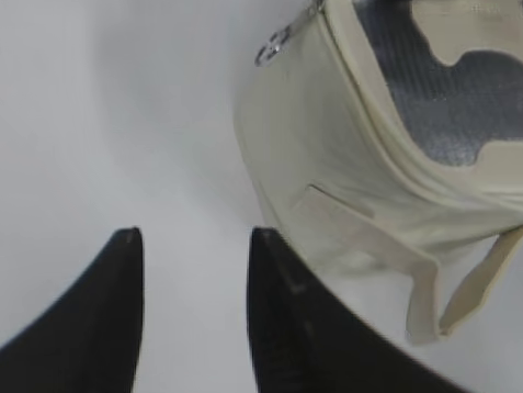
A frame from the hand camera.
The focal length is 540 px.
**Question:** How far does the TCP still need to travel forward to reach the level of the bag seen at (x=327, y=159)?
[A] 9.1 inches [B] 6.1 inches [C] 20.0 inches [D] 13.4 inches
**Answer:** B

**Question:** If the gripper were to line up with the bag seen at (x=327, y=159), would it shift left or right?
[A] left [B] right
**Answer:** B

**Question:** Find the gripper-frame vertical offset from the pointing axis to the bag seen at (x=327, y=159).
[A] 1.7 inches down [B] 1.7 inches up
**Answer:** A

